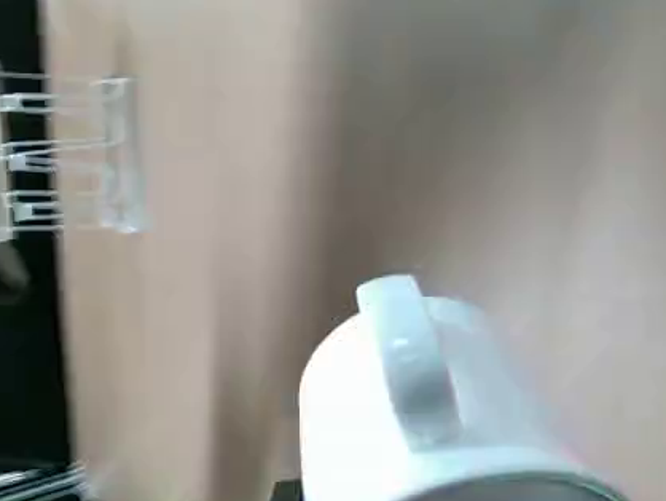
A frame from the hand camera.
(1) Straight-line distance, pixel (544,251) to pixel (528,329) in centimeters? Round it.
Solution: Approx. 5 cm
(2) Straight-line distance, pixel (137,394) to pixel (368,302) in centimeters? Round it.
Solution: Approx. 102 cm
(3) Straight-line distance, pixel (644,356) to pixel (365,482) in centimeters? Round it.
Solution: Approx. 28 cm
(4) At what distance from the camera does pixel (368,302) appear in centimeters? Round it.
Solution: Approx. 14 cm
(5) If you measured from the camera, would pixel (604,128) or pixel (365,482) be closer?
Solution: Pixel (365,482)
